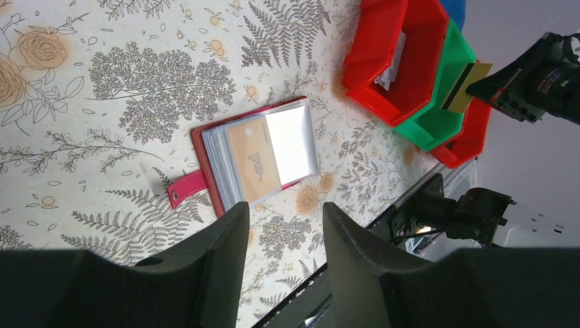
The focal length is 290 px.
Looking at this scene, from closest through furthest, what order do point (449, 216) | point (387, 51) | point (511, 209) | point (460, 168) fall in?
point (387, 51) → point (511, 209) → point (449, 216) → point (460, 168)

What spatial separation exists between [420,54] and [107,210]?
0.471m

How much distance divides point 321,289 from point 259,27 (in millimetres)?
367

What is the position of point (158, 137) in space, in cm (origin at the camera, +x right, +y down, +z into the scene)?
(-12.5, -2.8, 27.5)

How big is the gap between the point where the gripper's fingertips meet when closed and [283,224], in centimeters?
24.0

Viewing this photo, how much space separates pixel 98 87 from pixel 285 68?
0.656 feet

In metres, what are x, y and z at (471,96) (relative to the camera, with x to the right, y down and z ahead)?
(0.286, -0.112, 0.462)

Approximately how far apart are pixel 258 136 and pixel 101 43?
163 mm

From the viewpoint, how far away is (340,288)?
0.093 metres

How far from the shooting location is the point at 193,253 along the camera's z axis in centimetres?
8.0

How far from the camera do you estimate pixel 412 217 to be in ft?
1.839

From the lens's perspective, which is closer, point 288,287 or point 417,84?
point 288,287

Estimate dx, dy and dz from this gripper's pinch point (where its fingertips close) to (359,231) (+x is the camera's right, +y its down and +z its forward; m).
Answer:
(0.025, 0.003, -0.049)

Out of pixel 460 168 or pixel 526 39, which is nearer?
pixel 526 39

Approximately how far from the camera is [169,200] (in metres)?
0.261

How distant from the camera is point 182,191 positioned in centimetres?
28.7

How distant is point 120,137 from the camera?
0.255m

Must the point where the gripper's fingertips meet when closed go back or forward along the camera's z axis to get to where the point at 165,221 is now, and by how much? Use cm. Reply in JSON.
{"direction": "forward", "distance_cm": 13.8}

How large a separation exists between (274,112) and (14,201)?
241 millimetres

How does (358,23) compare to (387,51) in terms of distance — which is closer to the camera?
(387,51)

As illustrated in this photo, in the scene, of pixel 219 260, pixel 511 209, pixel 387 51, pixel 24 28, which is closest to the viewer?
pixel 219 260

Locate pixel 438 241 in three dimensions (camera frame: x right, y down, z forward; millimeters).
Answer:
(333, 168, 661)

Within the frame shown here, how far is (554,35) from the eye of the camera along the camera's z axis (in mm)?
342

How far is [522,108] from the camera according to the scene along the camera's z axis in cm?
38.7

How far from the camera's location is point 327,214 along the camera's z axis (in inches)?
4.98

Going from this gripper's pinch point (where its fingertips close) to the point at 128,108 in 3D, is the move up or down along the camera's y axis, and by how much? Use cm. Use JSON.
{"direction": "up", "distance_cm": 7.0}

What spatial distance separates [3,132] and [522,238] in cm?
61.4
